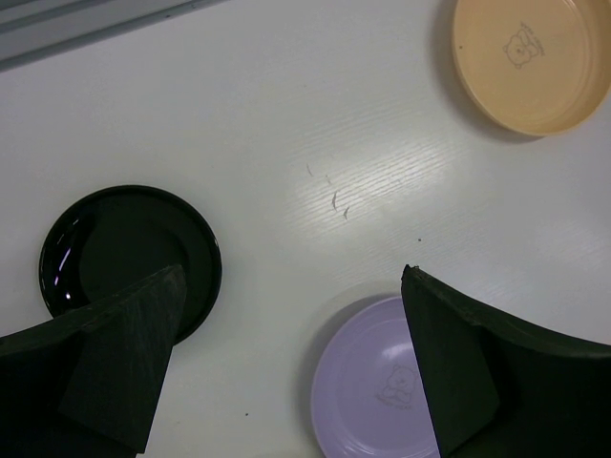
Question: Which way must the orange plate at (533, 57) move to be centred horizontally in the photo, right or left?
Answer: left

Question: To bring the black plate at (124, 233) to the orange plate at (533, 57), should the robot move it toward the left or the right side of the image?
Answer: right

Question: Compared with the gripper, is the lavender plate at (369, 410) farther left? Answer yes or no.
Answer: no

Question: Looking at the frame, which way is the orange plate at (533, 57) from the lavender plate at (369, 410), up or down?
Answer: up

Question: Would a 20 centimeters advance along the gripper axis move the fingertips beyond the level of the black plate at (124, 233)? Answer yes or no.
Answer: yes

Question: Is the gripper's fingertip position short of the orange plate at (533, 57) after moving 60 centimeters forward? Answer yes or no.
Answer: no

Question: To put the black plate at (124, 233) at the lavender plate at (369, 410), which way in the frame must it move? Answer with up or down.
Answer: down

